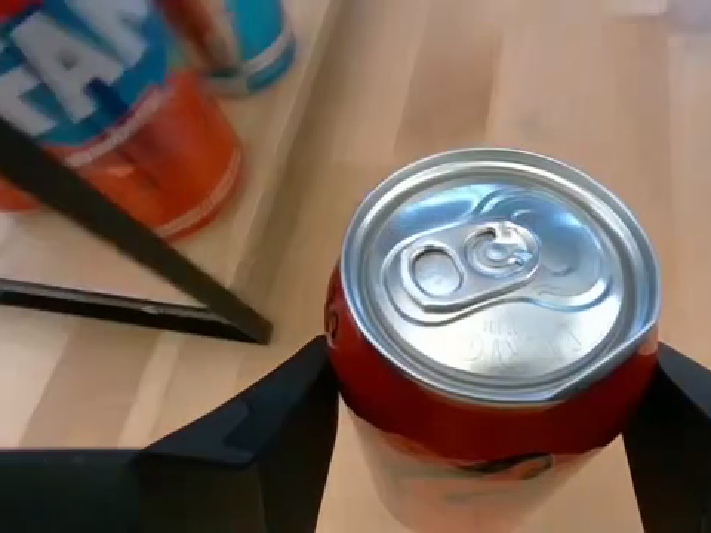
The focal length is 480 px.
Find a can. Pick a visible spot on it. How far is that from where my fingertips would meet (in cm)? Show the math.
Where the fingertips would meet: at (448, 356), depth ~ 11.0 cm
Can: at (493, 304), depth ~ 7.9 cm
Forward = object depth - fingertip depth = 7.9 - 11.0 = -3.1 cm
Right of the fingertips ~ 0.5 cm
Down from the fingertips ~ -1.4 cm
Distance = sqrt(forward**2 + right**2 + down**2) = sqrt((-3.1)**2 + 0.5**2 + (-1.4)**2) = 3.4 cm
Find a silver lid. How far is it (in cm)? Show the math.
Location: (499, 273)
Edge pixels: (342, 276), (658, 276)
Size in the image = 658 - 342 = 316 px
Physical size ~ 5.5 cm
Distance = focal length * physical size / size in the image = 480 * 5.5 / 316 = 8.4 cm
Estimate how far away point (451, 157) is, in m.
0.095
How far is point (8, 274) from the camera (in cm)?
20.0
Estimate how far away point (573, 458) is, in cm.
7.8
